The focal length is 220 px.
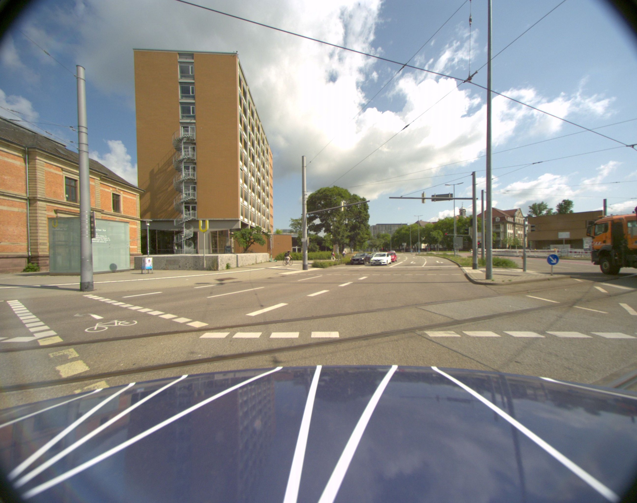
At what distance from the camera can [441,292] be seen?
839 centimetres

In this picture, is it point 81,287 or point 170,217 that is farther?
point 170,217

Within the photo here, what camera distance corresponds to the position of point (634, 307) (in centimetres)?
601

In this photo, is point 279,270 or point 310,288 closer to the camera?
point 310,288

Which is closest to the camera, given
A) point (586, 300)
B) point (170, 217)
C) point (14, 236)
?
point (586, 300)

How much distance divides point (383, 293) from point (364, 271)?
34.0 ft

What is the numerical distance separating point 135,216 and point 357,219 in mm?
45501

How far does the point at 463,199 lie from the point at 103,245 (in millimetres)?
27674

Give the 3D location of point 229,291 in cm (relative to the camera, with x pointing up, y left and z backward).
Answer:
(-176, 425, -1048)

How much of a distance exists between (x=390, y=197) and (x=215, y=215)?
110 feet

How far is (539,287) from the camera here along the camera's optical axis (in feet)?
30.0

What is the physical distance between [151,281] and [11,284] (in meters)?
6.98

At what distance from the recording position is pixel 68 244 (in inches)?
632

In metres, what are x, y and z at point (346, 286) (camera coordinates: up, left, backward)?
(-1.57, -1.33, -10.95)

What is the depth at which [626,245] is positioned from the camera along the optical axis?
1178 cm

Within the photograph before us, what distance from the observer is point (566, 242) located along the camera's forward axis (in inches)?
1692

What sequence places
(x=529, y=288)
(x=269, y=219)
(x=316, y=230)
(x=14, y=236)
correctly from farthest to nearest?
(x=269, y=219) > (x=316, y=230) > (x=14, y=236) > (x=529, y=288)

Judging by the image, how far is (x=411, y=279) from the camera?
41.9ft

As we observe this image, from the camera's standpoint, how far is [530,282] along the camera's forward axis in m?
9.91

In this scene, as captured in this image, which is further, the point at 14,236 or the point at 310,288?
the point at 14,236

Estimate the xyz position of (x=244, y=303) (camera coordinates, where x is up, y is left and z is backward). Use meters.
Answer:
(-1.69, 2.58, -7.66)

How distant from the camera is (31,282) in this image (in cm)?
1342

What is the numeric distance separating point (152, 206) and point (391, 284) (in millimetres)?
45837
